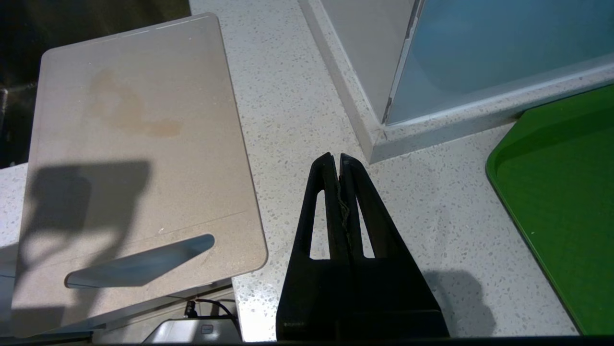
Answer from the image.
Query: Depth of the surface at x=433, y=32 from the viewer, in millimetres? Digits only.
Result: 228
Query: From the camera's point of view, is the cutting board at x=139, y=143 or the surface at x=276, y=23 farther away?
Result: surface at x=276, y=23
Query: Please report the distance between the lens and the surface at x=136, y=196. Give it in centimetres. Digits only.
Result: 37
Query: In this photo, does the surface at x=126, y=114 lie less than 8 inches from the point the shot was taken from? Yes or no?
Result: No
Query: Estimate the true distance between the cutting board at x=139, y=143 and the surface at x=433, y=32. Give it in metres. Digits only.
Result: 0.36
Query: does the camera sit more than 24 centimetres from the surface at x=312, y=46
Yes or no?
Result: Yes
